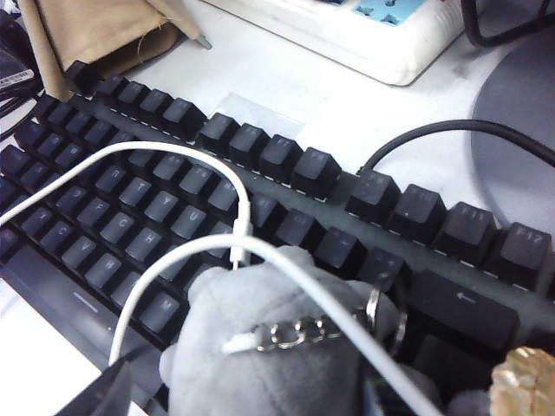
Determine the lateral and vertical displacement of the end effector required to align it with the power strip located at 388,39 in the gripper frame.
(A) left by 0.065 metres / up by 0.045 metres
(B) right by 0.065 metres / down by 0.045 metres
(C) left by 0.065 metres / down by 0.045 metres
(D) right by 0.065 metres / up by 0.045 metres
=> (D)
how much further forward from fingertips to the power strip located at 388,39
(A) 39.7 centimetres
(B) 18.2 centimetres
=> (B)
